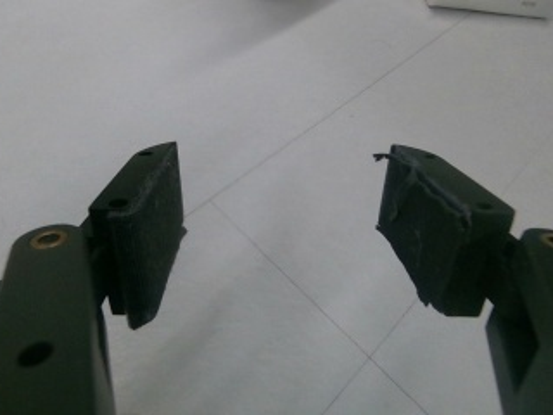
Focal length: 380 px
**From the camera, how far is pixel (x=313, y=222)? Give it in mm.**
~170 mm.

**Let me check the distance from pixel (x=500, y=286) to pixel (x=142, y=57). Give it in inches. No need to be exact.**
~8 in.

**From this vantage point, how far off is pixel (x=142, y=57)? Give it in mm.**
~217 mm.

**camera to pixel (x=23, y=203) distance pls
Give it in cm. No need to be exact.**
~16 cm.

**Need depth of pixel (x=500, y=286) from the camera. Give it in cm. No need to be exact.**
~8 cm.

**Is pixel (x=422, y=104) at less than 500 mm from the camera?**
Yes.

